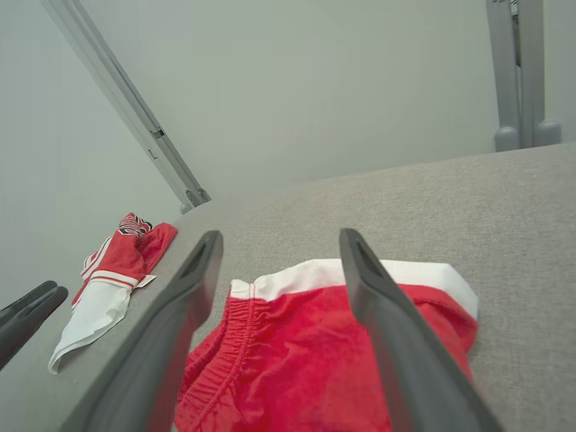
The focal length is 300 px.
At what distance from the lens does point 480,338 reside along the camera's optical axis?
0.18 m

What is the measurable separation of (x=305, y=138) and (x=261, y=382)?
2.303 feet

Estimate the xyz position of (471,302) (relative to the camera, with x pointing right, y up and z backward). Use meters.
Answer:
(0.105, -0.050, -0.175)

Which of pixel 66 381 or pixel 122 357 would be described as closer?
pixel 122 357

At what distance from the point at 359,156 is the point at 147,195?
0.66 metres

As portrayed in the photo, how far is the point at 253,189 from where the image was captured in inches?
40.09

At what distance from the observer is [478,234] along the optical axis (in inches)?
9.32

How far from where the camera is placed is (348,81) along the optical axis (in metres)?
0.66

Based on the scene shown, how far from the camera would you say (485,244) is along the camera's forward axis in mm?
227

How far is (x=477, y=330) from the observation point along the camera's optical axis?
0.592 feet

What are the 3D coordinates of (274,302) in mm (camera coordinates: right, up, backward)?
(-9, -61, -211)

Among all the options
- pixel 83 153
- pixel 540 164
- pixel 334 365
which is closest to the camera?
pixel 334 365

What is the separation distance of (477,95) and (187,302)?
0.68 metres

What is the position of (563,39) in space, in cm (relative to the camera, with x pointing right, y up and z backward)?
(43.6, 28.0, -47.0)

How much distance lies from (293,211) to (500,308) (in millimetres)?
253

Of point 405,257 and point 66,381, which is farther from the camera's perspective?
point 66,381

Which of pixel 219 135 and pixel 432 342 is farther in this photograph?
pixel 219 135

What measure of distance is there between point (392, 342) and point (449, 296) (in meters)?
0.12

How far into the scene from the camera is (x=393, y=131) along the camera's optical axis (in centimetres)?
69.0

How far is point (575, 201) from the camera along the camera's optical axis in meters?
0.23

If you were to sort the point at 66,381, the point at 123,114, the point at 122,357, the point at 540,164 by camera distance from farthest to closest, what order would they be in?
the point at 123,114, the point at 66,381, the point at 540,164, the point at 122,357

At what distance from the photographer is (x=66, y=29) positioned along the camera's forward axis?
766 millimetres

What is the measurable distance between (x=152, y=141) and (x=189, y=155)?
130 mm
